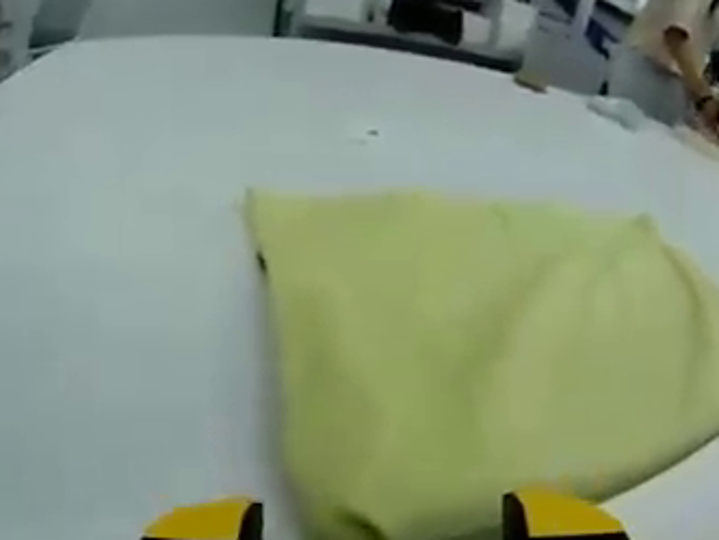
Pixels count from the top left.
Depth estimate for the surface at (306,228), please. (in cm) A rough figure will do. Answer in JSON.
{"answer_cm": 26}
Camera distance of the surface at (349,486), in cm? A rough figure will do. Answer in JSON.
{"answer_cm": 13}
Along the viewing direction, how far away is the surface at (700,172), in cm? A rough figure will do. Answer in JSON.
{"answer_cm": 76}
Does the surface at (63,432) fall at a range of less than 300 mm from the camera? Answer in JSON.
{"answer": true}
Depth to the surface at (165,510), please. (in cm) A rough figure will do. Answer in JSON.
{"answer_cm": 12}
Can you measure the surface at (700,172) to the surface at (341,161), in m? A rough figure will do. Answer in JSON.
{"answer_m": 0.84}
